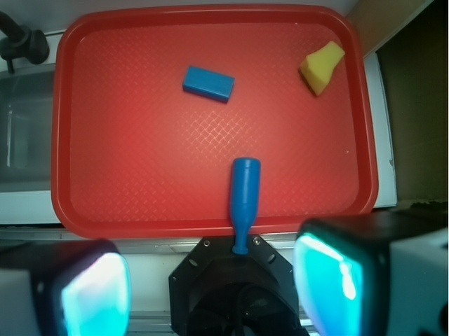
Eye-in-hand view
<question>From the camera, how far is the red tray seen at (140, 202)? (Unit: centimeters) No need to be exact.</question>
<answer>Estimated at 29 cm.</answer>
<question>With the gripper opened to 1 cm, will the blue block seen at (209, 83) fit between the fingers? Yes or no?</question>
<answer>no</answer>
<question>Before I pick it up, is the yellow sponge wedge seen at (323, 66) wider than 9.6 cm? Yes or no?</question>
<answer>no</answer>
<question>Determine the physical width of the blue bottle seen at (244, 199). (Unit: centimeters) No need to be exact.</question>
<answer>That'd be about 3 cm.</answer>
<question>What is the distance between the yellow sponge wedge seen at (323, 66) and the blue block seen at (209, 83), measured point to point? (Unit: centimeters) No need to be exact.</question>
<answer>Straight line: 14 cm.</answer>
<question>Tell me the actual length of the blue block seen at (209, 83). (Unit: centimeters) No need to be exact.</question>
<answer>Around 6 cm, longest side.</answer>
